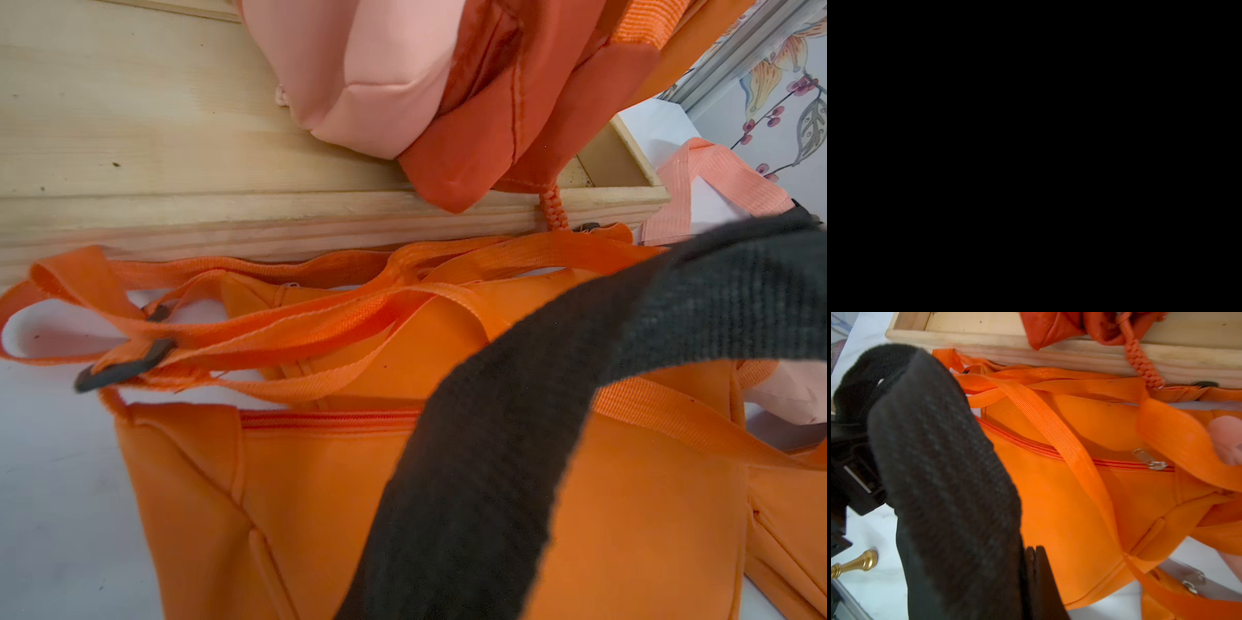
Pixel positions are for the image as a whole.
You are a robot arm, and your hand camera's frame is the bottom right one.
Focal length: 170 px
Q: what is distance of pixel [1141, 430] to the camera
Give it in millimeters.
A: 131mm
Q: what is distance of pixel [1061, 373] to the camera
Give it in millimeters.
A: 219mm
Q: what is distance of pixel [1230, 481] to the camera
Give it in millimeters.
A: 106mm
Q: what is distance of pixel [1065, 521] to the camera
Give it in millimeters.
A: 174mm
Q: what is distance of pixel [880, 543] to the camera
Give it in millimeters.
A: 293mm
